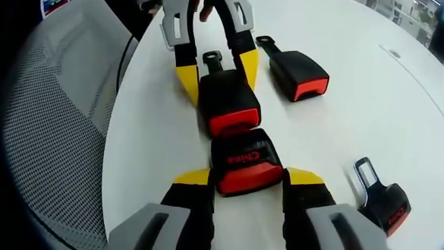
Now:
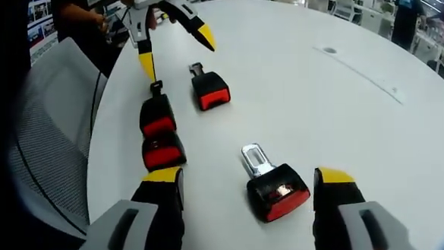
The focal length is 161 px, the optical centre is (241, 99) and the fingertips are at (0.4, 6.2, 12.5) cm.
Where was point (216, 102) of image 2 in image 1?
[309, 93]
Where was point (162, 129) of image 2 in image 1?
[245, 124]
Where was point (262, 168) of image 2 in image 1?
[375, 188]
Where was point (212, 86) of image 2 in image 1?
[310, 72]
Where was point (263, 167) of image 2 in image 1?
[376, 187]
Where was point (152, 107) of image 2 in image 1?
[216, 89]
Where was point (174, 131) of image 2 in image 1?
[260, 128]
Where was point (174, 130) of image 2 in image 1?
[258, 126]
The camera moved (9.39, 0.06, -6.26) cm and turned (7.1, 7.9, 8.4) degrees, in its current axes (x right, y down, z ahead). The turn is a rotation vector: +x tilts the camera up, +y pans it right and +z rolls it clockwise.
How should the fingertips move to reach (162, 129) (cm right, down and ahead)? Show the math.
In image 1: (245, 124)
Lens distortion: too large to triangulate
Depth ≈ 19.5 cm
Right of the camera ≈ -10.6 cm
Down from the camera ≈ 4.1 cm
Offset = (right, down, depth) - fingertips = (-10.6, 4.1, 19.5) - (0.4, 6.2, 12.5) = (-11.0, -2.1, 7.0) cm
Between the fingers? no
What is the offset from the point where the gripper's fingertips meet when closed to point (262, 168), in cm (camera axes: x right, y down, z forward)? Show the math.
In image 1: (375, 188)
Lens distortion: too large to triangulate
Depth ≈ 16.3 cm
Right of the camera ≈ 2.3 cm
Down from the camera ≈ 7.5 cm
Offset = (right, down, depth) - fingertips = (2.3, 7.5, 16.3) - (0.4, 6.2, 12.5) = (1.9, 1.3, 3.8) cm
Between the fingers? no
